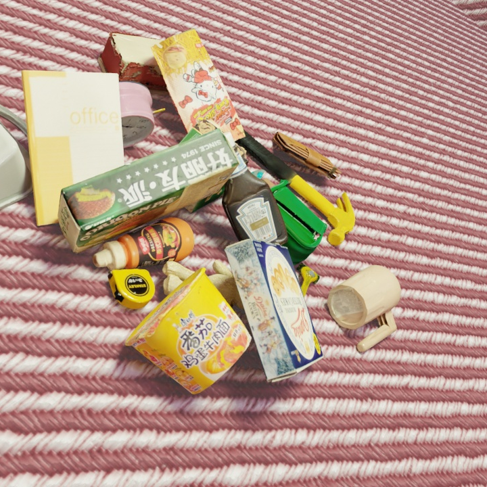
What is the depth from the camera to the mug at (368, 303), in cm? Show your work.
Edge pixels: (335, 322), (398, 280)
True span across the line of sight: about 12.7 cm
Span in pixels = sqrt((398 - 335)^2 + (322 - 280)^2) = 76 px
Focal length: about 620 px
Distance from the camera = focal length * true span / span in pixels = 620 * 12.7 / 76 = 103.6 cm
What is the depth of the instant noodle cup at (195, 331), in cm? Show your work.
Edge pixels: (129, 345), (205, 269)
True span across the line of sight: about 13.8 cm
Span in pixels = sqrt((205 - 129)^2 + (345 - 269)^2) = 107 px
Distance from the camera = focal length * true span / span in pixels = 620 * 13.8 / 107 = 80.0 cm
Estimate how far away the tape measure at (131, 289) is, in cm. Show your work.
Edge pixels: (110, 288), (155, 288)
True span across the line of sight: about 6.1 cm
Span in pixels = 155 - 110 = 45 px
Distance from the camera = focal length * true span / span in pixels = 620 * 6.1 / 45 = 84.0 cm
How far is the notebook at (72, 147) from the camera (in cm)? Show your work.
Edge pixels: (38, 70), (53, 224)
True span across the line of sight: about 21.7 cm
Span in pixels = sqrt((53 - 38)^2 + (224 - 70)^2) = 155 px
Distance from the camera = focal length * true span / span in pixels = 620 * 21.7 / 155 = 86.8 cm
